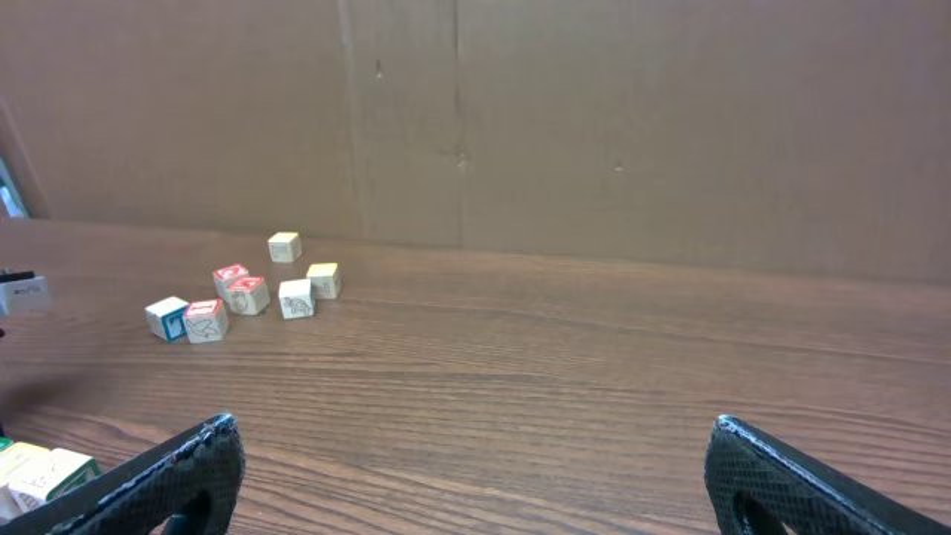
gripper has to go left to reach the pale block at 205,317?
yes
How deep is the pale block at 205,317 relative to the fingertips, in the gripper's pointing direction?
roughly 319 millimeters
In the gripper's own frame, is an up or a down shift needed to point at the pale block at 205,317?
down
